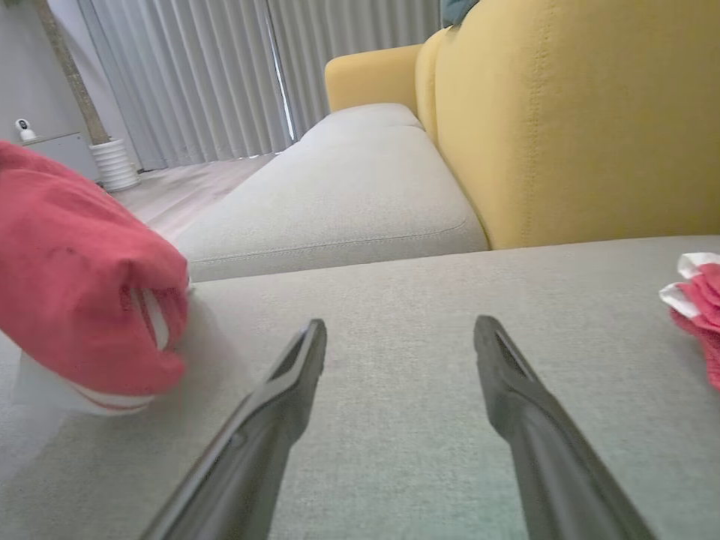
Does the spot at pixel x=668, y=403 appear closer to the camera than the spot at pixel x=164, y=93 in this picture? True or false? True.
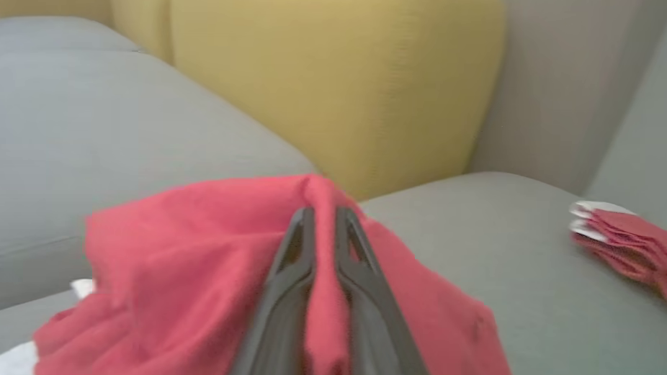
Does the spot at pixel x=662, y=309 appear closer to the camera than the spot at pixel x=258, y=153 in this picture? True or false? True.
